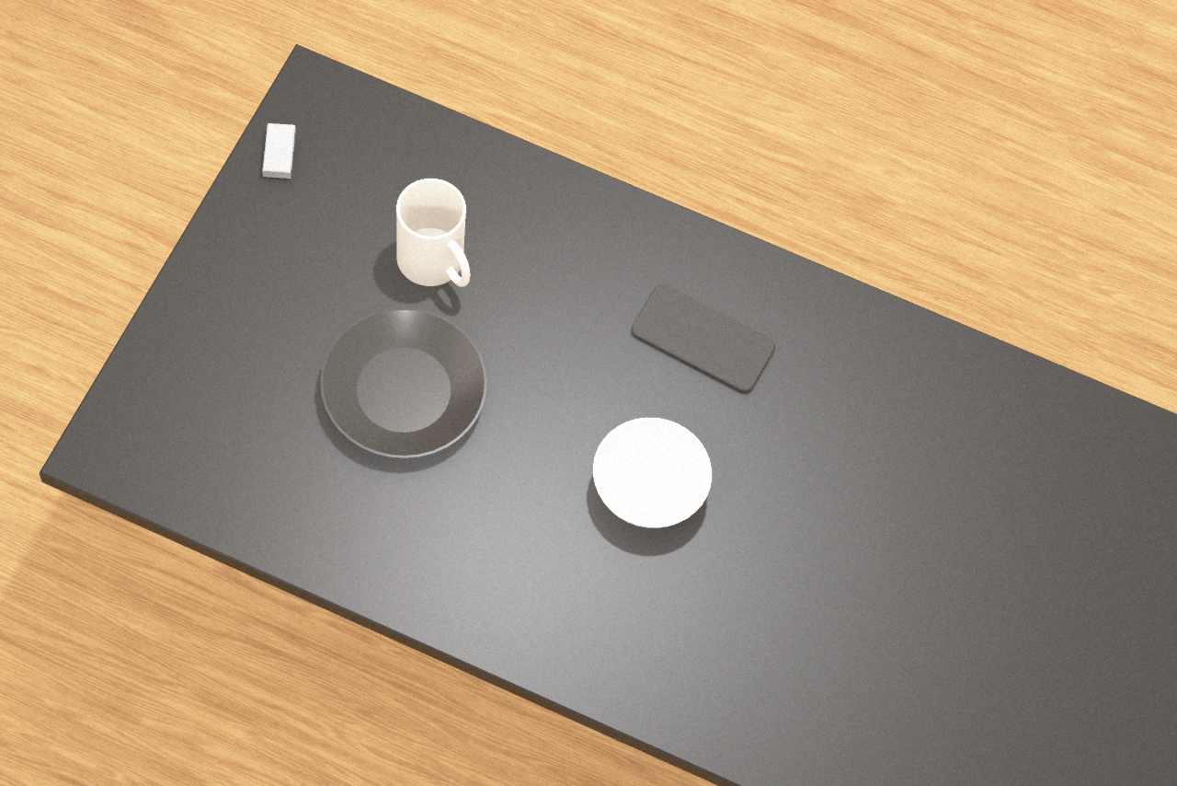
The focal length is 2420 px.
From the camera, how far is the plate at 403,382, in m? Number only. 2.77
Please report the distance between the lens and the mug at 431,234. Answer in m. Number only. 2.85
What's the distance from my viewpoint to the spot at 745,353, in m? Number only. 2.81
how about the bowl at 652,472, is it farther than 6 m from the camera no
